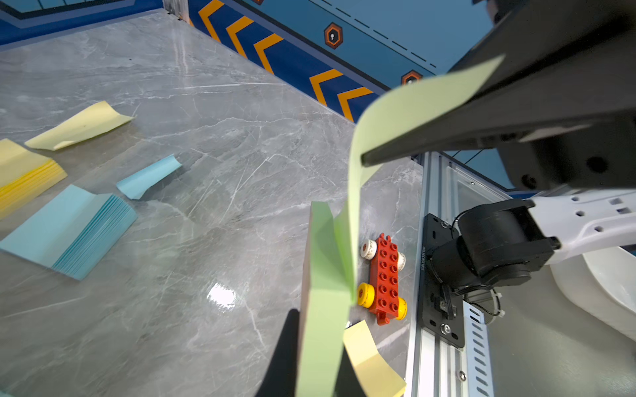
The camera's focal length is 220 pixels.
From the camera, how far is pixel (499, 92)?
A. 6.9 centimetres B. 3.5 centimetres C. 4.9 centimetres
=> A
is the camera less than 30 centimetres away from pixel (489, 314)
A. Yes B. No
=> B
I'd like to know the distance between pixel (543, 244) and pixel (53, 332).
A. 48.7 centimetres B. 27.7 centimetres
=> A
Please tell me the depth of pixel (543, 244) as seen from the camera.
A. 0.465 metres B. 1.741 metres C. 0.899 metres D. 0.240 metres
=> D
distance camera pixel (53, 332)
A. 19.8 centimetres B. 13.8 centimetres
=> A
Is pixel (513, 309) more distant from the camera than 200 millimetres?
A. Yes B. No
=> A
